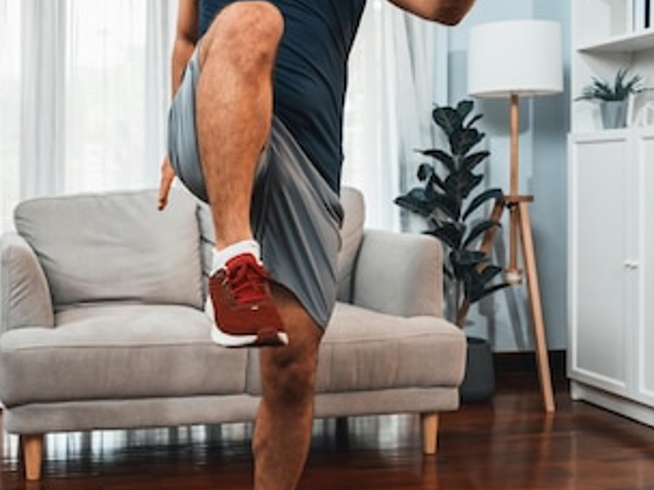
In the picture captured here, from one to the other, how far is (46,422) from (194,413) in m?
0.45

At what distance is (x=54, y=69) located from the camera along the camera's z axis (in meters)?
4.24

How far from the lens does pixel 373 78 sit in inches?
183

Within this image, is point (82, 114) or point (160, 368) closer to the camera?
point (160, 368)

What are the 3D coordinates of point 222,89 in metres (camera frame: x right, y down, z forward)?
(-0.17, -0.26, 1.70)

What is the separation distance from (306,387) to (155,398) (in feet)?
4.08

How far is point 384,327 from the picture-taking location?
3440 millimetres

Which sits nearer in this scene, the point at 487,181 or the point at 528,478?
the point at 528,478

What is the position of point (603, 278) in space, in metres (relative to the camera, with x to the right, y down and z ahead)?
(1.07, 0.13, 4.17)

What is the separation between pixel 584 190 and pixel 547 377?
76cm

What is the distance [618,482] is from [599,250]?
1.19 meters

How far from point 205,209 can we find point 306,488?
1.43m

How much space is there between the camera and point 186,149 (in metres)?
1.86

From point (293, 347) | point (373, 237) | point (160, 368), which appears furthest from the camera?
point (373, 237)

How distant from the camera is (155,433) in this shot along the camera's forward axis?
12.4ft

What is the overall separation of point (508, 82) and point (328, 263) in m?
2.43

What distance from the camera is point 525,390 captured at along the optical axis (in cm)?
467

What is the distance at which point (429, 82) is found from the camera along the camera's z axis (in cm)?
469

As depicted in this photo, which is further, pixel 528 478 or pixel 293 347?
pixel 528 478

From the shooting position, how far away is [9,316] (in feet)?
10.6

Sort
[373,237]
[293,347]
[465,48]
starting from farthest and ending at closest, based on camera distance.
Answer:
[465,48], [373,237], [293,347]

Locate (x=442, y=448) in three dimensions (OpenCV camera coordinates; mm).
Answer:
(387, 689, 3624)

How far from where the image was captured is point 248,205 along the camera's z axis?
1.76 metres
